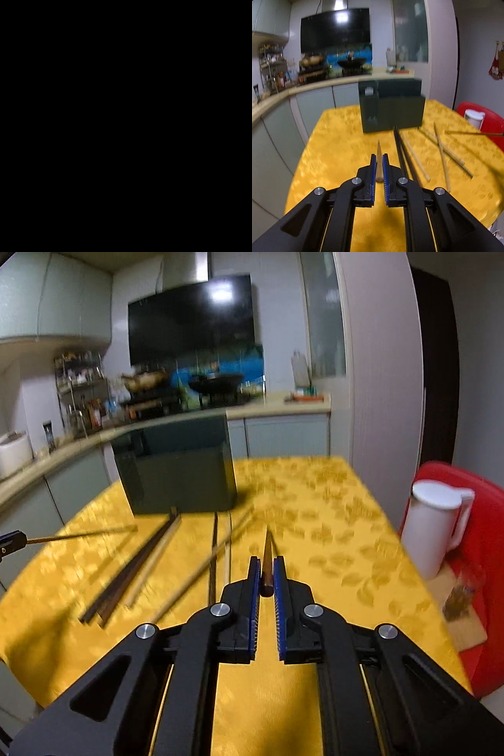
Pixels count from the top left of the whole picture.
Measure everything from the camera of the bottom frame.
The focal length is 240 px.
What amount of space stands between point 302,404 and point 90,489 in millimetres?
1123

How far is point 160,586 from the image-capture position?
0.27m

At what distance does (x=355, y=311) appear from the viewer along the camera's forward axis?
550mm

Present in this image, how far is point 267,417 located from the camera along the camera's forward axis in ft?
3.35

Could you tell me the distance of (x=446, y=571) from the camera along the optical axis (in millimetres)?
481

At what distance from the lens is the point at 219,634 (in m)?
0.06

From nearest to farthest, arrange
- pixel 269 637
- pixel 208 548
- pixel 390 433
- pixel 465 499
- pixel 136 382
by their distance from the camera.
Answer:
pixel 269 637
pixel 208 548
pixel 465 499
pixel 390 433
pixel 136 382

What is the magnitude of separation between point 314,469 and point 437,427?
1691mm

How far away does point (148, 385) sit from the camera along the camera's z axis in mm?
1145

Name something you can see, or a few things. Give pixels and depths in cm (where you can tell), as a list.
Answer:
- dark green holder (180,473): 38.2 cm
- dark brown chopstick (267,562)

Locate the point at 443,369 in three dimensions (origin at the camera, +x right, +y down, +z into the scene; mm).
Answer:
(1479, -1073, 1186)

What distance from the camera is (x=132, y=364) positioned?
1262 millimetres

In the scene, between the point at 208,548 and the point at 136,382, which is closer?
the point at 208,548

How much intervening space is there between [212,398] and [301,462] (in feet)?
2.92

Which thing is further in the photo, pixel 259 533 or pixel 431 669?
pixel 259 533

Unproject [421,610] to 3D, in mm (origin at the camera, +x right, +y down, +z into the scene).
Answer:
(178, 114, 186)

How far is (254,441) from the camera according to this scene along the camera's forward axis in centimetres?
107.7

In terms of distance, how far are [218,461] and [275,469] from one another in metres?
0.24
